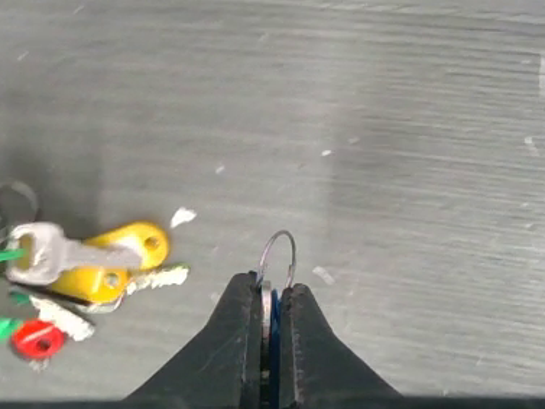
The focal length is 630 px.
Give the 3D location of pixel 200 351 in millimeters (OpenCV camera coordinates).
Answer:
(-11, 23, 99)

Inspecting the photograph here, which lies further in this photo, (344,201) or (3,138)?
(3,138)

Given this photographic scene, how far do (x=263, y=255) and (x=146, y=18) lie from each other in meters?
0.107

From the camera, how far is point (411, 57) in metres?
0.235

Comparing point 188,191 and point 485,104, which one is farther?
point 188,191

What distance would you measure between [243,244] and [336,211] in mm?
42

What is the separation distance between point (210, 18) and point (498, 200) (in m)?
0.133

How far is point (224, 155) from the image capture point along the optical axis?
258mm

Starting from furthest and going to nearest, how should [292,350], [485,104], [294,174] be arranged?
[294,174] → [485,104] → [292,350]

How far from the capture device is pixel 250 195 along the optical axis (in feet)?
0.849

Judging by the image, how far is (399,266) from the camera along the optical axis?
0.821ft

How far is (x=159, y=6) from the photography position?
9.97 inches

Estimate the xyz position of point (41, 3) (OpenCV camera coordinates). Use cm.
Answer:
(-9.6, -8.4, 26.4)

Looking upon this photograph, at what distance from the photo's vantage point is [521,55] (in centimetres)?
22.7

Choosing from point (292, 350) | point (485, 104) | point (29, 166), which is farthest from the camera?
point (29, 166)

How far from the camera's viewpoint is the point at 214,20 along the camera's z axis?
249 mm

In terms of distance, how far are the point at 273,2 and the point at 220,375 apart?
185 millimetres

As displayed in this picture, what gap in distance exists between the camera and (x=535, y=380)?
24.6 cm

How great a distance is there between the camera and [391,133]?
0.242 m

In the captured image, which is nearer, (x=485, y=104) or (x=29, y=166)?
(x=485, y=104)

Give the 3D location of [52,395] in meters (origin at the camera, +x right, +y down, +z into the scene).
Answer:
(-0.105, 0.091, 0.298)

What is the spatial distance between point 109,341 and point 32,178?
0.081 m

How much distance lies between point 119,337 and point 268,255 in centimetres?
8.1
